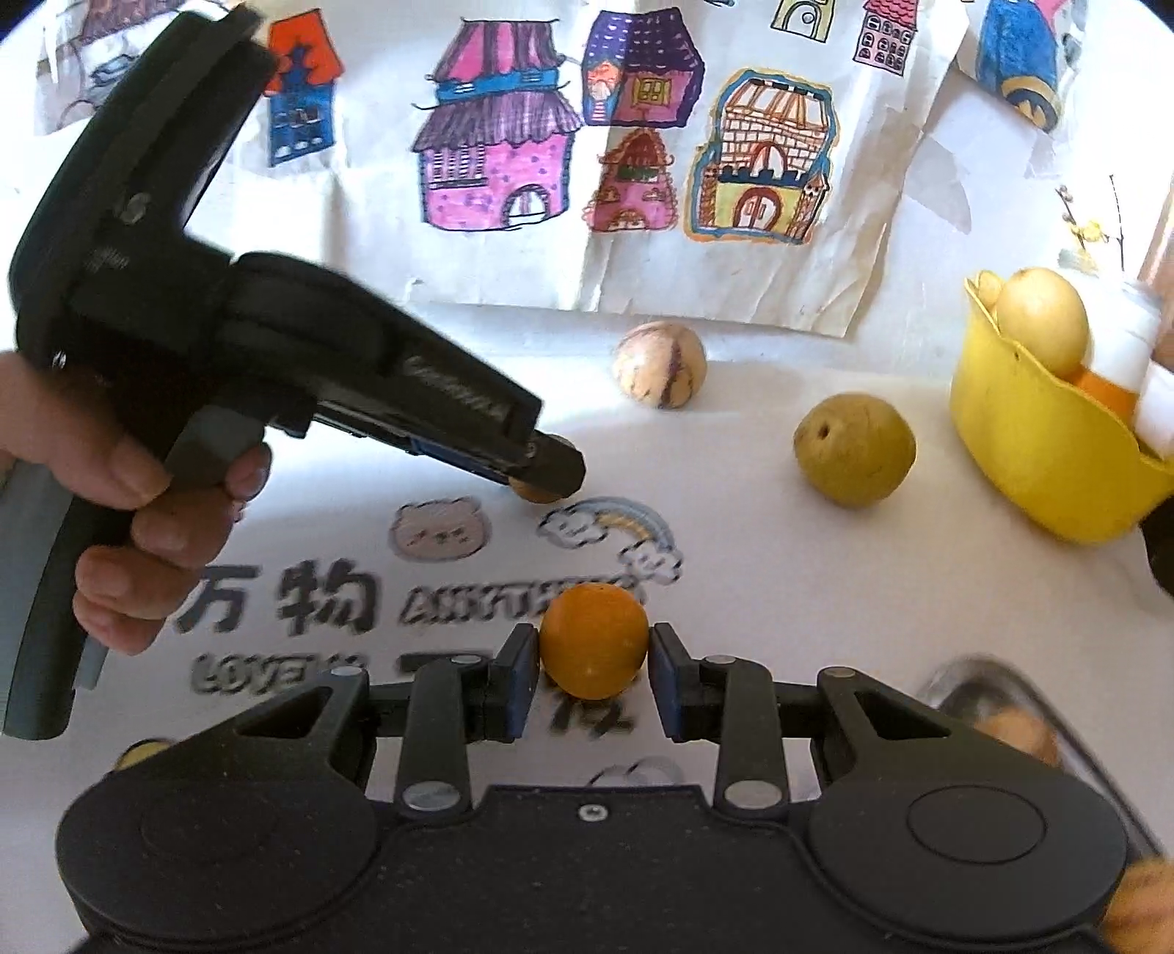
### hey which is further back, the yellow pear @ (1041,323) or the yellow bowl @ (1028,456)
The yellow bowl.

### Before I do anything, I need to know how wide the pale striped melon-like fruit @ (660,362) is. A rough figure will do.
5 cm.

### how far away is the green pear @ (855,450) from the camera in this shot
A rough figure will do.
22 cm.

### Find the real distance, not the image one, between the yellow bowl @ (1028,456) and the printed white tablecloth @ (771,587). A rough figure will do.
18 cm.

